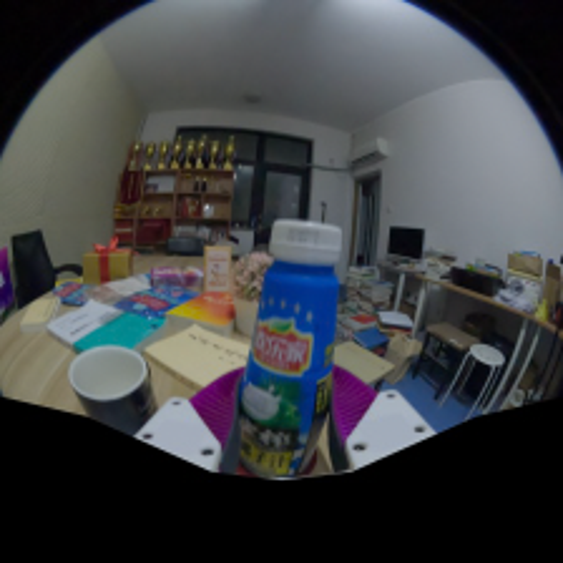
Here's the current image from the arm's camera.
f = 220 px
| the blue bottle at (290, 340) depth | 0.10 m |
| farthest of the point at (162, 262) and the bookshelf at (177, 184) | the bookshelf at (177, 184) |
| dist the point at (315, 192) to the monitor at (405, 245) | 1.88 m |
